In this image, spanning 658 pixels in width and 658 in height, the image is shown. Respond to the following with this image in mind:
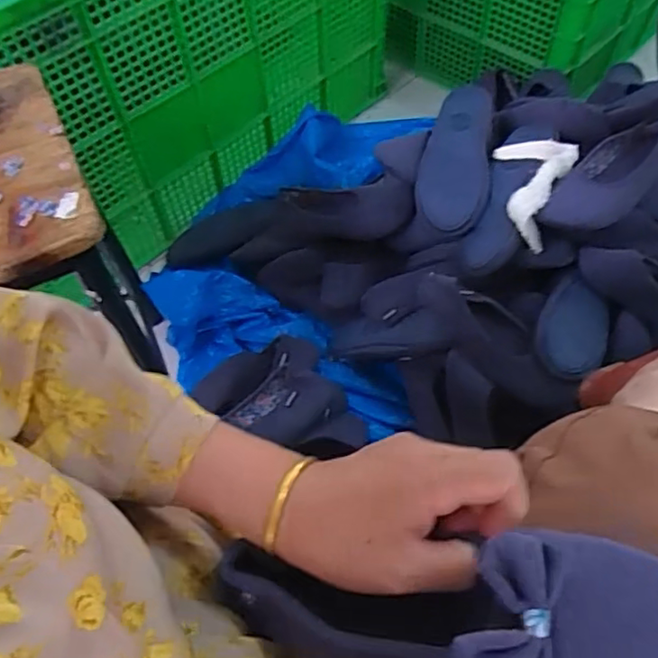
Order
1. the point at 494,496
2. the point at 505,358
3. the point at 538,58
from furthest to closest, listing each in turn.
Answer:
the point at 538,58 > the point at 505,358 > the point at 494,496

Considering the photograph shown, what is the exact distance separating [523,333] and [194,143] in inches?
26.38

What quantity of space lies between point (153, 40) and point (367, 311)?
1.763ft

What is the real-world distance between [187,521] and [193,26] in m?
0.844

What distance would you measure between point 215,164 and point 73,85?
363mm

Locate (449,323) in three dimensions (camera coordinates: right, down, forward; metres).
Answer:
(0.172, -0.008, 0.851)

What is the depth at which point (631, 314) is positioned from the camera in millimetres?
852

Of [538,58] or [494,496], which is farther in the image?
[538,58]

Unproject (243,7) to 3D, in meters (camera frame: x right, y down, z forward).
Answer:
(-0.145, -0.548, 1.014)

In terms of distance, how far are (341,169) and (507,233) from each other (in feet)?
1.681

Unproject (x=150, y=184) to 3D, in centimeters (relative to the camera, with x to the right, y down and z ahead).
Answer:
(-32.2, -26.2, 107.6)

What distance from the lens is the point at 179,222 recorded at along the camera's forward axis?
124.3cm

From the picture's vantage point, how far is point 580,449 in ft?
1.329

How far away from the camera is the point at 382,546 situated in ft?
0.912

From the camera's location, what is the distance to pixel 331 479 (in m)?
0.310

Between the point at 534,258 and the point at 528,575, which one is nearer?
the point at 528,575

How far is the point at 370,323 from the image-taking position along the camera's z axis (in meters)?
0.955

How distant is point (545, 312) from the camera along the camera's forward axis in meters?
0.818

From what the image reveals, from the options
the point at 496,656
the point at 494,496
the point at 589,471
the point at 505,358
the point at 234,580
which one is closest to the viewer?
the point at 496,656

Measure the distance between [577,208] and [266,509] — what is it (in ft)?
2.136

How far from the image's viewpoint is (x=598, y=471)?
370mm

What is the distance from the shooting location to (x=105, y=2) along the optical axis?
82.4cm

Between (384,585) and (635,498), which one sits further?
(635,498)
